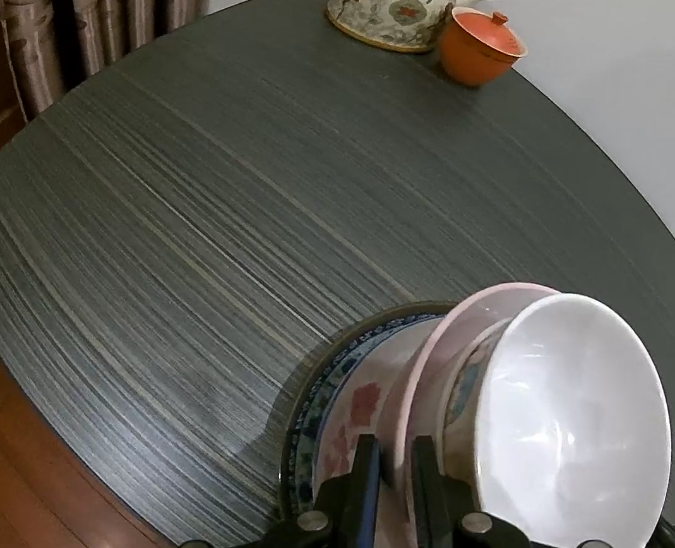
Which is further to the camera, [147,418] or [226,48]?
[226,48]

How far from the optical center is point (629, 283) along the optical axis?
12.29 inches

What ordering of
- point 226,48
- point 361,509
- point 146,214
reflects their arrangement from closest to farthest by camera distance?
point 361,509, point 146,214, point 226,48

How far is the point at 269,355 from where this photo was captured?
19.5 cm

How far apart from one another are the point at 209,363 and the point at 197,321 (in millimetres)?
22

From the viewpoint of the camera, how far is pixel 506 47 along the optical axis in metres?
0.31

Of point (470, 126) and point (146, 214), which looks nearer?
point (146, 214)

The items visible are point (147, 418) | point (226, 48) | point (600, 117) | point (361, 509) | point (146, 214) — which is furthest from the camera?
point (600, 117)

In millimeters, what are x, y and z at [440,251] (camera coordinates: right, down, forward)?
(67, -16, 250)

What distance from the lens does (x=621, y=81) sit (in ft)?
1.06

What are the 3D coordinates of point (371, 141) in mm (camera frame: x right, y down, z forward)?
(22, -97, 270)

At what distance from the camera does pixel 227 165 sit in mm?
229

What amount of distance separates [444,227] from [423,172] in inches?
1.81

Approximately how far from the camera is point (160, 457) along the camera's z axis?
160mm

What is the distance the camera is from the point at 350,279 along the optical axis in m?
0.22

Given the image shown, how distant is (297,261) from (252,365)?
6.3cm

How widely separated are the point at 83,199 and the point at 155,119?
0.07 meters

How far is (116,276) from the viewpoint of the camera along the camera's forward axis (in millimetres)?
187

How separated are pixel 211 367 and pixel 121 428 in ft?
0.19

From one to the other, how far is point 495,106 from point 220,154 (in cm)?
27.2

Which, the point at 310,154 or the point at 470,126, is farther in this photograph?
the point at 470,126

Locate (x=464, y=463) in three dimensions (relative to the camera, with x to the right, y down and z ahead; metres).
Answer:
(0.035, 0.052, 0.095)

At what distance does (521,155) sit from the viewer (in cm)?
32.5
